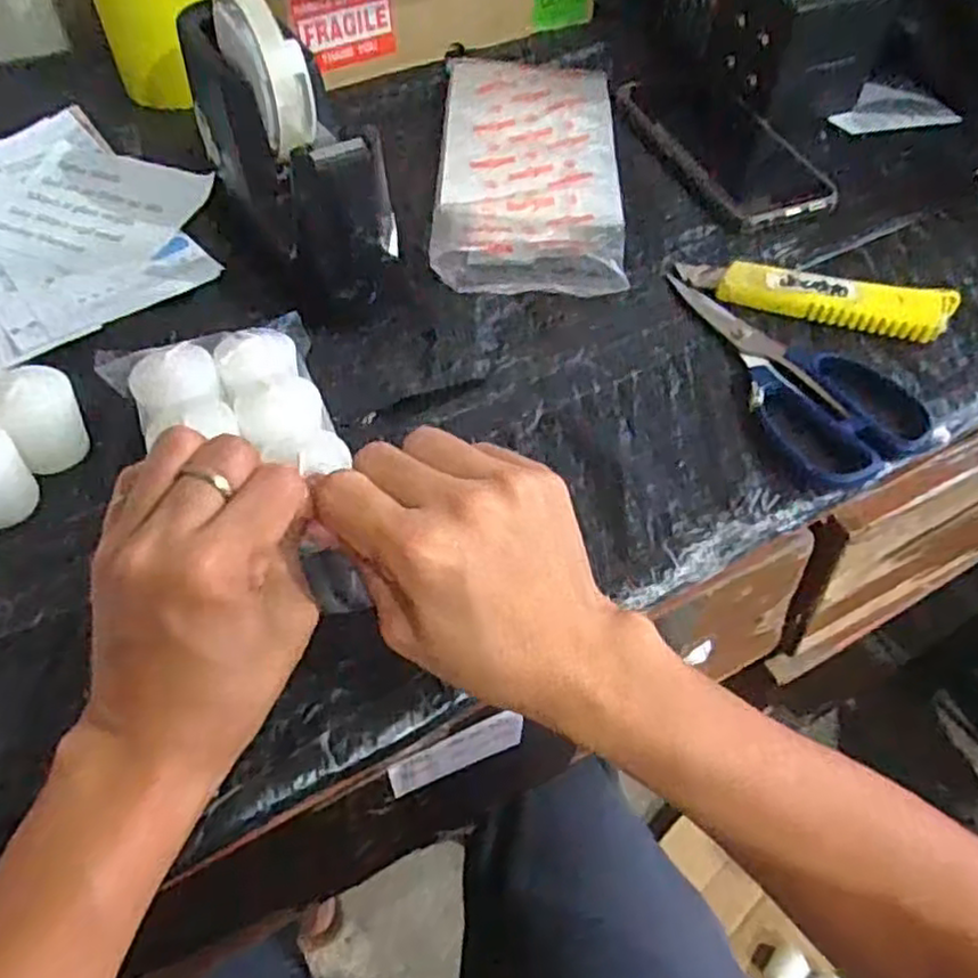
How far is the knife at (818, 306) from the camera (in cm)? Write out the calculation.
Opposite edges: (674, 269), (960, 306)
Physical size across the line of sight ≈ 16.5 cm
Size in the image = √((960 − 674)² + (306 − 269)²) = 288 px
Focal length ≈ 780 px
Distance from the camera = focal length × physical size ÷ size in the image = 780 × 16.5 ÷ 288 = 44.7 cm
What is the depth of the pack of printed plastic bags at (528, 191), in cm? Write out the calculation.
Opposite edges: (528, 64), (528, 293)
Physical size across the line of sight ≈ 14.9 cm
Size in the image = 293 − 64 = 229 px
Distance from the camera = focal length × physical size ÷ size in the image = 780 × 14.9 ÷ 229 = 50.8 cm
